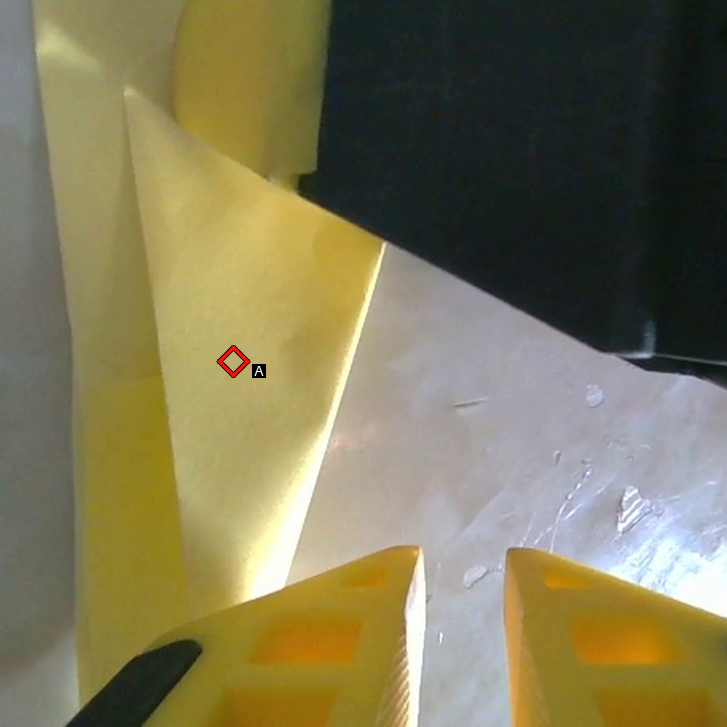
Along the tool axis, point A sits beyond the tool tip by 19 mm.
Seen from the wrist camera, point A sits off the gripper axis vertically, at 27 mm up.
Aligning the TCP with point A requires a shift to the left.
